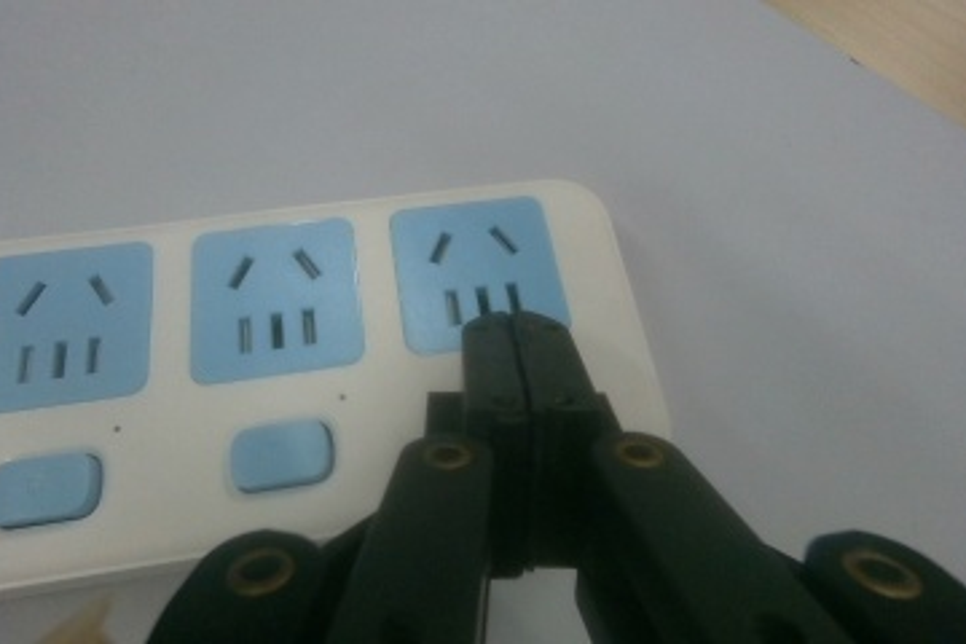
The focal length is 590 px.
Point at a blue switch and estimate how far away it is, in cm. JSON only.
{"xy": [46, 489], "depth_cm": 10.3}
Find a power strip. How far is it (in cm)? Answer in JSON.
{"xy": [165, 382], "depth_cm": 11.3}
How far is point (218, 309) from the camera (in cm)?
11.9
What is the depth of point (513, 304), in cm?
12.3
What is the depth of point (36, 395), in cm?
11.1
